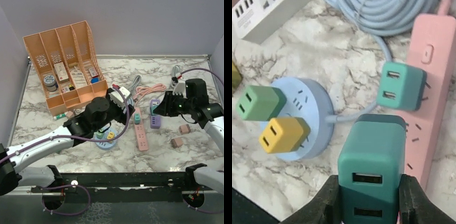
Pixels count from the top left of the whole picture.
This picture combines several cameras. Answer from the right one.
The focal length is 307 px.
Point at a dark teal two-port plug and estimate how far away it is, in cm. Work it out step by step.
Position in the image: (371, 157)
Edges: (339, 172), (400, 177)
Apparent size = √((400 - 339)² + (177 - 172)²) = 61 px
Real size ≈ 2.5 cm
Depth = focal length · real size / apparent size = 307 · 2.5 / 61 = 12.6 cm
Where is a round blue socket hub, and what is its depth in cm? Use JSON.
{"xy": [319, 98], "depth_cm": 37.4}
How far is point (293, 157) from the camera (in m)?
0.391
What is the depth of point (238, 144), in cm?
48.8
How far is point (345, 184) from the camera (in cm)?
12.7
